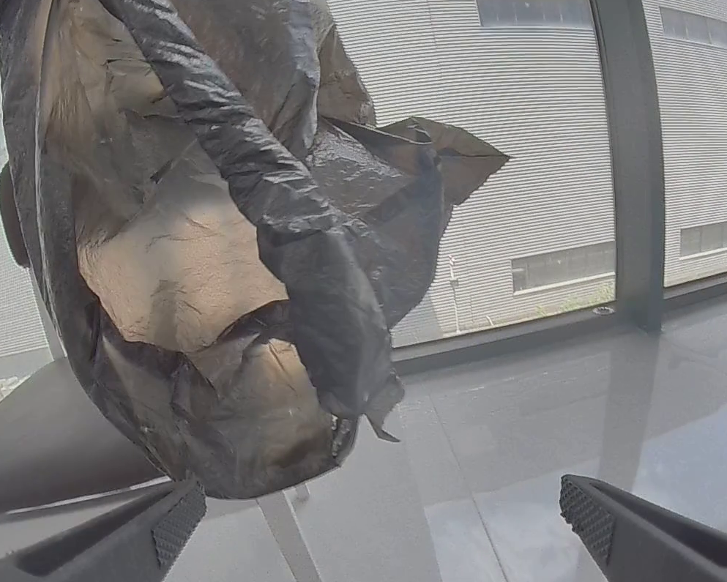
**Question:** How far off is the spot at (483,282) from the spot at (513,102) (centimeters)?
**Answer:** roughly 56.7 centimeters

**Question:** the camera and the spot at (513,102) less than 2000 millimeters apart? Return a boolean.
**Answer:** true

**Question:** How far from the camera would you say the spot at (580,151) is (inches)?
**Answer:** roughly 42.2 inches

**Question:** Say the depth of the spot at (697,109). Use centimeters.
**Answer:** roughly 102.4 centimeters

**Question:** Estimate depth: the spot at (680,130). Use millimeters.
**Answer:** roughly 1042 millimeters

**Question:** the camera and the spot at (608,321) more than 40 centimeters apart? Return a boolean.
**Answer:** true

